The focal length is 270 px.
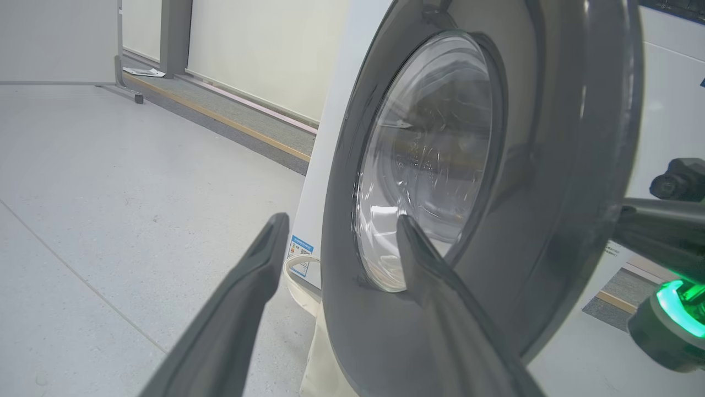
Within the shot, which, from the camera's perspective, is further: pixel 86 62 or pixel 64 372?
pixel 86 62

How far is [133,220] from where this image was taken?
2.596 ft

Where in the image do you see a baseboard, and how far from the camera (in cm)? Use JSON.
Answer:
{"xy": [237, 116], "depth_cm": 156.1}

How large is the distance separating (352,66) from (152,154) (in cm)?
109.0

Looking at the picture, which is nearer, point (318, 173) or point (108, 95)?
point (318, 173)

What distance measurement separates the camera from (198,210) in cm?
91.4

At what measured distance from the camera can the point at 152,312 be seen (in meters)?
0.572

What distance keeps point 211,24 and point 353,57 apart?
1599 millimetres

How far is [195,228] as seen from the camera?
834 millimetres

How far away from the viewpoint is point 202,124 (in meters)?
1.598

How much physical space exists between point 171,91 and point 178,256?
1352 millimetres

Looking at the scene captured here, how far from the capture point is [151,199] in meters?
0.898

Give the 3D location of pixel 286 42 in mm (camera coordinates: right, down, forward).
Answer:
(-342, -808, 1446)

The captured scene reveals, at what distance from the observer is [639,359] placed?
810mm

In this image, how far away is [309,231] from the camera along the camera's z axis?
2.151 feet

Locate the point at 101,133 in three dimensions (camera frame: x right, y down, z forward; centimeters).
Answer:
(-112.6, -27.2, 119.4)

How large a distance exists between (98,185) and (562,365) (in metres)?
1.534

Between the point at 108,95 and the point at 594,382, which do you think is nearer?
the point at 594,382
